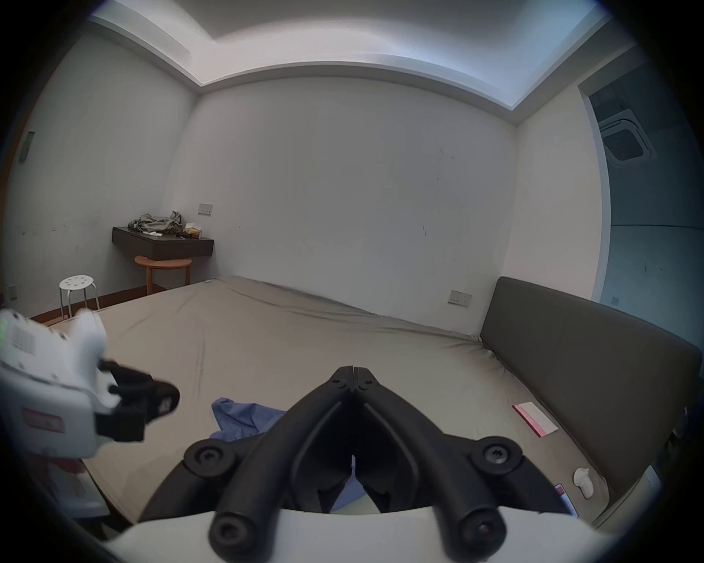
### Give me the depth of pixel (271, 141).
1334 millimetres.

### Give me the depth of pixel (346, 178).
1338 millimetres.

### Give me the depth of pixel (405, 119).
1220 millimetres.

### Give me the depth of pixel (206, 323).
731 millimetres.

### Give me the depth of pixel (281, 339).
813 millimetres.

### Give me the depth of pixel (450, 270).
1365 millimetres.

